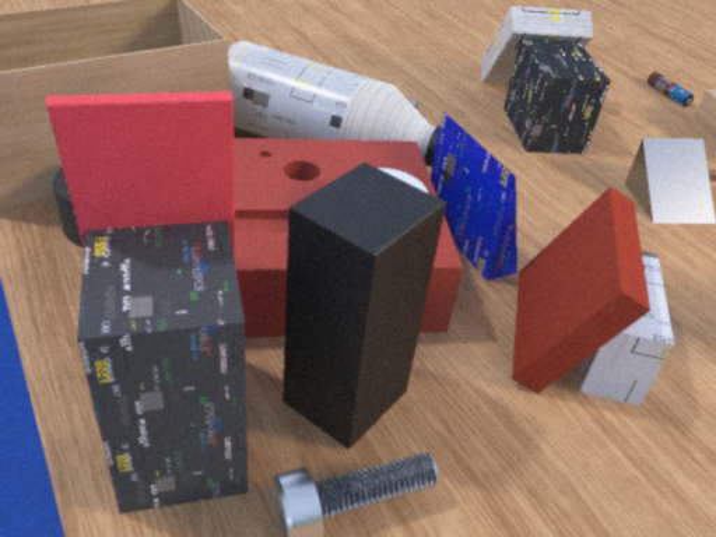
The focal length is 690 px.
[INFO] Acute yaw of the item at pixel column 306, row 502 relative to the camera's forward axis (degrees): 65
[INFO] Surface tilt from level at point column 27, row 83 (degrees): 90
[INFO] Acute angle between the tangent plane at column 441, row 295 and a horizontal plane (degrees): 90
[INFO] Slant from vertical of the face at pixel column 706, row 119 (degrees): 0
